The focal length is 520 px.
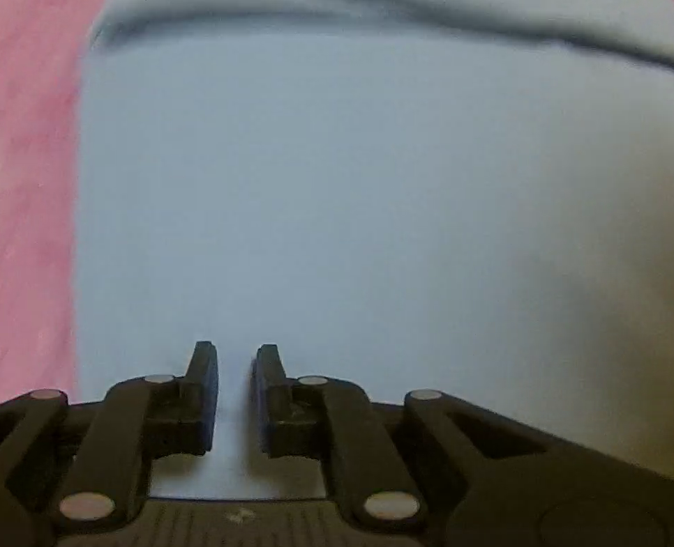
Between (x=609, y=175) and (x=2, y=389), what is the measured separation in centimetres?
26.5

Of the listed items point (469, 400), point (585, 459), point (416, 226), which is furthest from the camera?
point (416, 226)

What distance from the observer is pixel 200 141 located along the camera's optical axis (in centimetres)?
18.2

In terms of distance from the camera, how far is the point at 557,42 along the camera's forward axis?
26.4 centimetres

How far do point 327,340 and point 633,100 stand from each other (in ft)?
0.783

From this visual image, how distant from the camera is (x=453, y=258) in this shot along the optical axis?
7.30 inches

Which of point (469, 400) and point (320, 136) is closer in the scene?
point (469, 400)

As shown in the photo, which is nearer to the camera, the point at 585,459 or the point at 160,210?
the point at 585,459

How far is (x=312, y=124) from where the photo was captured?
7.74 inches

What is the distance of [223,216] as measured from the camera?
0.171 metres

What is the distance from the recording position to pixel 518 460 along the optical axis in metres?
0.072

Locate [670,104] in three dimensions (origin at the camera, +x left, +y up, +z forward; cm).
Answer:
(-22.1, 9.9, 27.2)

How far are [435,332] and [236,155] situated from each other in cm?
9.4

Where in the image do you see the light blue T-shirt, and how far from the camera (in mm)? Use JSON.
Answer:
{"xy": [390, 205], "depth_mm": 188}

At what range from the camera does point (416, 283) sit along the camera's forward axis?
0.583 feet

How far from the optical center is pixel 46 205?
0.519 feet

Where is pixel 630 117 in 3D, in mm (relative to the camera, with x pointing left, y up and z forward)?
(-171, 82, 252)

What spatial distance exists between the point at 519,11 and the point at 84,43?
23.4 centimetres
